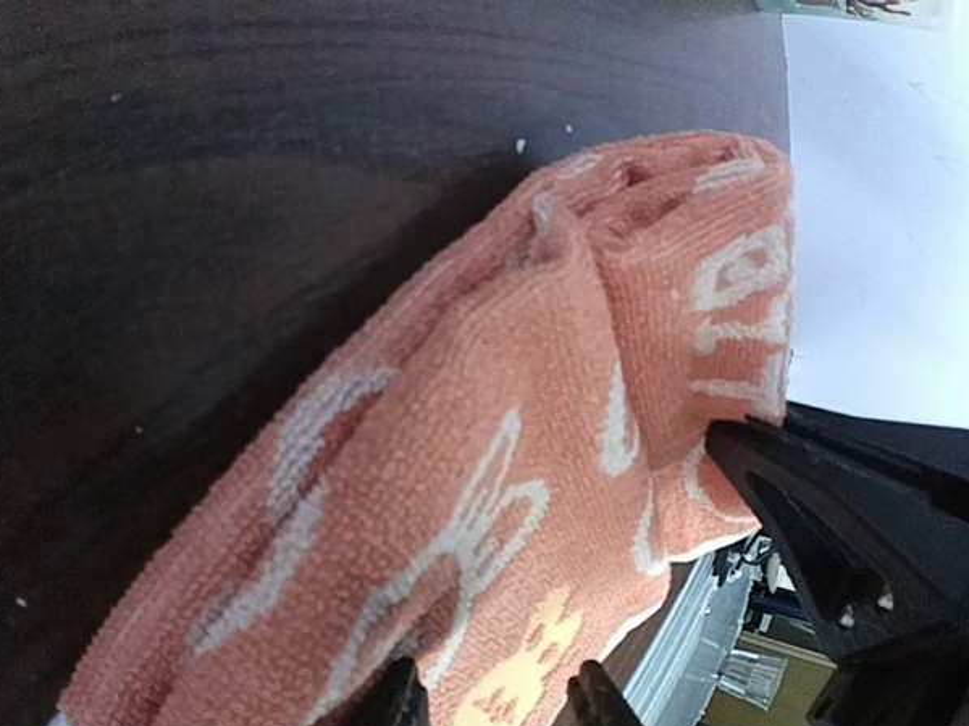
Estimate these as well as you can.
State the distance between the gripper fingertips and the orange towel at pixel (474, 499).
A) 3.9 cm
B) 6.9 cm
A)
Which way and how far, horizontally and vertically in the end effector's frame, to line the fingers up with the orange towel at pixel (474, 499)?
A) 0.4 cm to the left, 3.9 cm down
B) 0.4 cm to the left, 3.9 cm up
B)
